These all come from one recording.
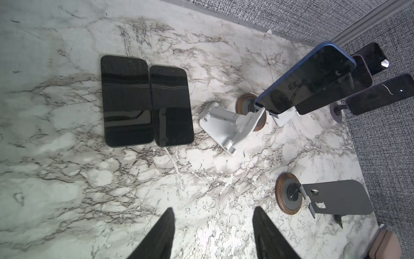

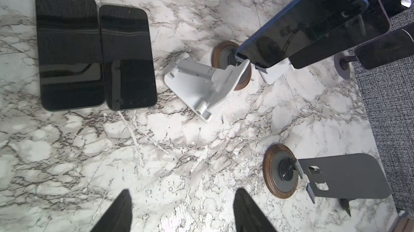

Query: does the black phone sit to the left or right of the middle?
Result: left
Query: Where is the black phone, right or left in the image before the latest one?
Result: left
